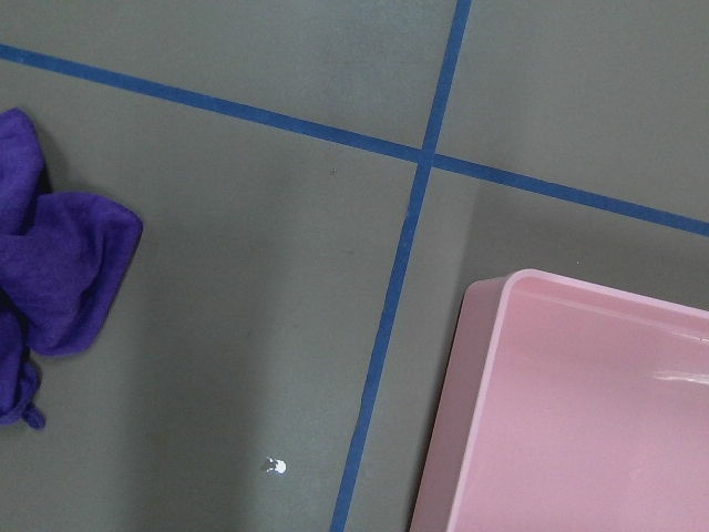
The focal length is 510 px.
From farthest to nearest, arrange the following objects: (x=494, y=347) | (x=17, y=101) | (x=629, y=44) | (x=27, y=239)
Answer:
(x=629, y=44)
(x=17, y=101)
(x=27, y=239)
(x=494, y=347)

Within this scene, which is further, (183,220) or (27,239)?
(183,220)

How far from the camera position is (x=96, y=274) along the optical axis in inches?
13.45

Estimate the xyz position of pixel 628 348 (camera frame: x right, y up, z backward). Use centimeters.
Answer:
(19.9, -6.2, -37.4)

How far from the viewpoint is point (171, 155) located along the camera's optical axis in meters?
0.359

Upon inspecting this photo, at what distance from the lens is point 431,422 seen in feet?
1.217

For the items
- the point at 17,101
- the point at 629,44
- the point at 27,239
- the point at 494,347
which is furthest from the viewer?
the point at 629,44

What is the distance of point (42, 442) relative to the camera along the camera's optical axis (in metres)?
0.356

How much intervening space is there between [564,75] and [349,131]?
0.535ft

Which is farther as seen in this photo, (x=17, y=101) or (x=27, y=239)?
(x=17, y=101)

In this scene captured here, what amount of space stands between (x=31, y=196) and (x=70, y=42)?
0.395 ft

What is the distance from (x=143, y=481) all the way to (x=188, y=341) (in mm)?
103

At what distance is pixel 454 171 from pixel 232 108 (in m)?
0.165

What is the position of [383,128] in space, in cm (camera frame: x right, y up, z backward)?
(2.0, 9.8, -36.7)

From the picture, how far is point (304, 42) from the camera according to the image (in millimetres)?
364

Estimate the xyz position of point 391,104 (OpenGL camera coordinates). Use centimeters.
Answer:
(2.6, 11.4, -36.7)

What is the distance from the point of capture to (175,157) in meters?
0.360

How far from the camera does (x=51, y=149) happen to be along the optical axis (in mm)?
355

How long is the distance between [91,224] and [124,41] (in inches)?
5.15

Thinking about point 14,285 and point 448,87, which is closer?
point 14,285

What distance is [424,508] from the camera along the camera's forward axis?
1.093ft

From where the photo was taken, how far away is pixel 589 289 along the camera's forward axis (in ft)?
0.883

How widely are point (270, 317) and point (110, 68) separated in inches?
8.15
